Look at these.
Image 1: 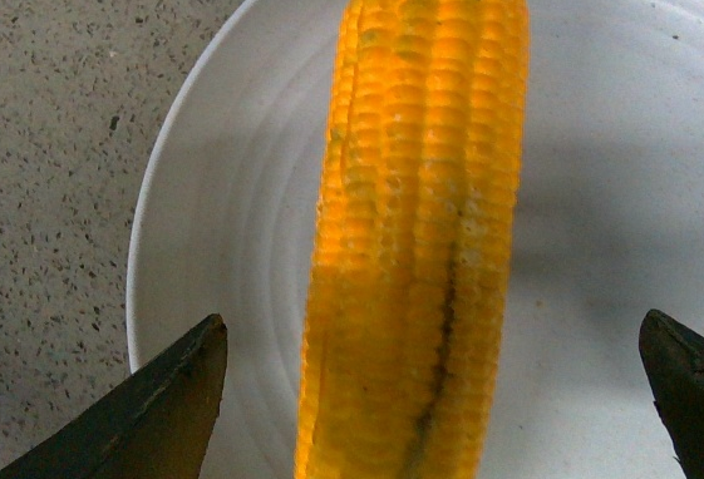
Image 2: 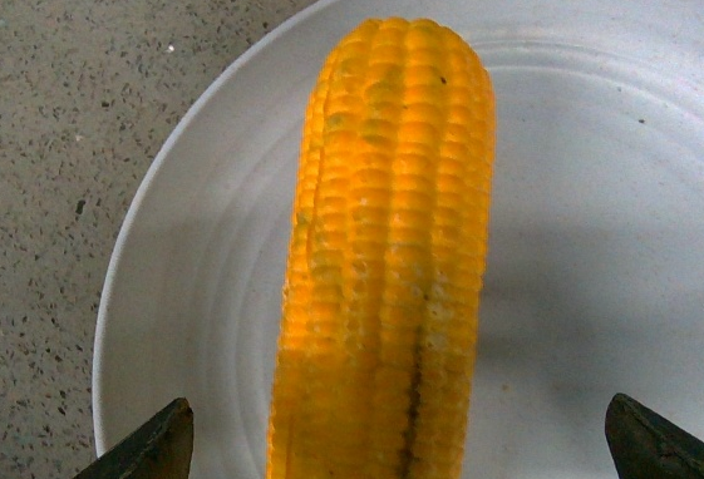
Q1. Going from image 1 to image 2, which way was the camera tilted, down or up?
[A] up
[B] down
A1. [A] up

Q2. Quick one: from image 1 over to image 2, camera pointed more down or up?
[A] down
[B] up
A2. [B] up

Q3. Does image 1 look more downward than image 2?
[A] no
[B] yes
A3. [B] yes

